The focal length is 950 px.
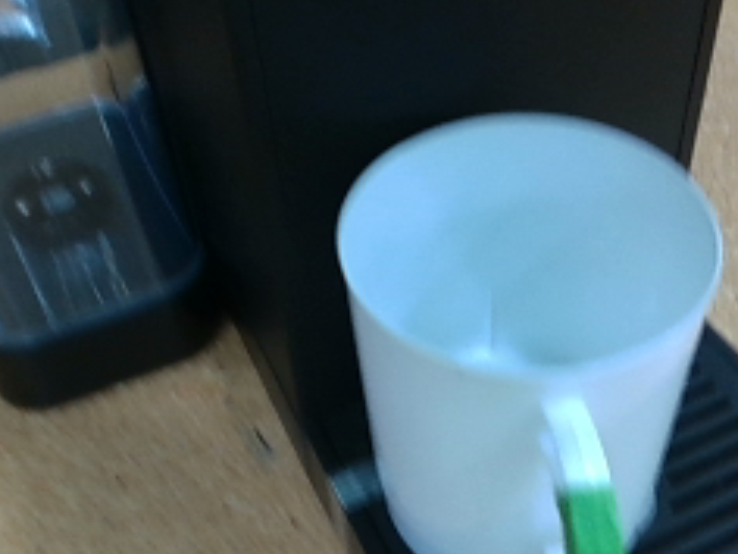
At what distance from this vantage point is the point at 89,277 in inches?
11.36

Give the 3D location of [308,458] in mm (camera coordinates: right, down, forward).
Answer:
(-17, 51, 268)

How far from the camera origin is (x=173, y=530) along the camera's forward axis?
27.3cm

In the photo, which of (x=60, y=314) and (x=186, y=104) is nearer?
(x=186, y=104)

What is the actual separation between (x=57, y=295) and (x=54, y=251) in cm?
1.5

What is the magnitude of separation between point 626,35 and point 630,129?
0.088 feet

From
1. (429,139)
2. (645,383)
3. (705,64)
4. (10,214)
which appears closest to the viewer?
(645,383)

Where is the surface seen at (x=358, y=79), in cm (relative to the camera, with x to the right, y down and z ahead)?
(-0.2, -4.0, 19.6)

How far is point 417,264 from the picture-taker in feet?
0.751

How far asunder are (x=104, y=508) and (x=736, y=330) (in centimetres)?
20.5

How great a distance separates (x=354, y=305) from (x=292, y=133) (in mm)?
40

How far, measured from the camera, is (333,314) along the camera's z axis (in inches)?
9.29

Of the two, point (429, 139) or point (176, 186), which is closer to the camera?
point (429, 139)

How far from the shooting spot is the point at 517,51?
20.9cm

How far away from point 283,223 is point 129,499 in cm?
11.6

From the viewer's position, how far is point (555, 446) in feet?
0.537

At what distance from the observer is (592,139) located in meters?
0.210

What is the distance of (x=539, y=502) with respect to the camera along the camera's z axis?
0.190 meters

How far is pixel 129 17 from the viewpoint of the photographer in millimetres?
248

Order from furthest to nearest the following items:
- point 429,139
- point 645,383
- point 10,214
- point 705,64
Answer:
point 10,214
point 705,64
point 429,139
point 645,383

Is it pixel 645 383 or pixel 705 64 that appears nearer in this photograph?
pixel 645 383

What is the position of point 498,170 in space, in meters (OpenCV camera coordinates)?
(0.030, -0.025, 0.221)

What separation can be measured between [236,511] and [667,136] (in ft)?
0.516
